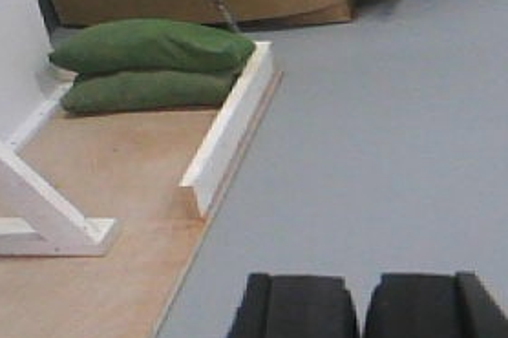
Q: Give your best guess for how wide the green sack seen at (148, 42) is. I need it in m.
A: 0.12 metres
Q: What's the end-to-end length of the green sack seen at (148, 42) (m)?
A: 0.47 metres
